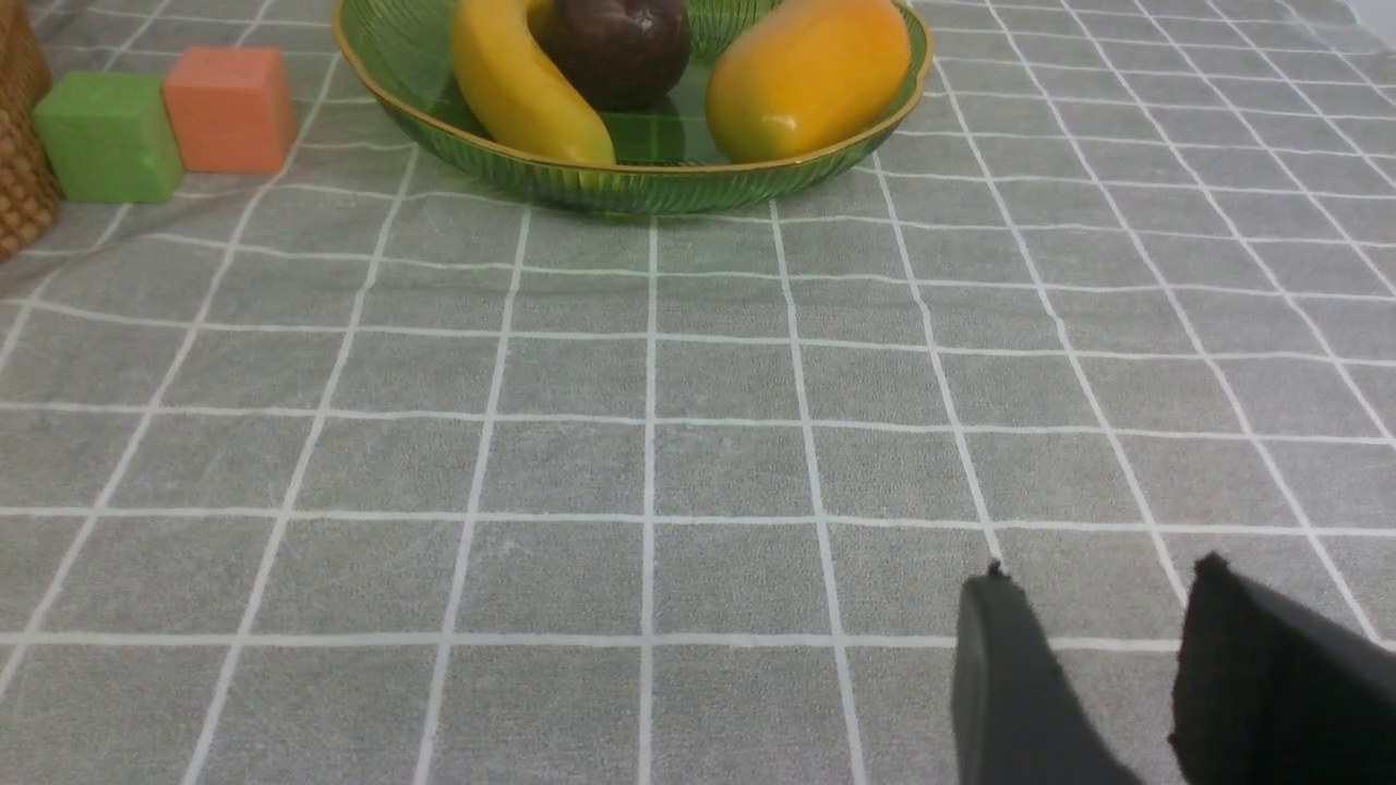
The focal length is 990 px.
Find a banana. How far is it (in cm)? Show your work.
Pixel: (526, 101)
Endpoints: (473, 110), (560, 72)
Apparent span = sqrt((560 - 473)**2 + (110 - 72)**2) = 95 px
Physical span ~ 3.9 cm
Distance = focal length * physical span / apparent span = 990 * 3.9 / 95 = 40.6 cm
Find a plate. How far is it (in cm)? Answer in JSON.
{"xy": [671, 178], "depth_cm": 35.5}
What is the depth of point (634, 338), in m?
0.33
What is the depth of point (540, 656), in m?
0.24
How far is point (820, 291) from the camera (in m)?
0.36
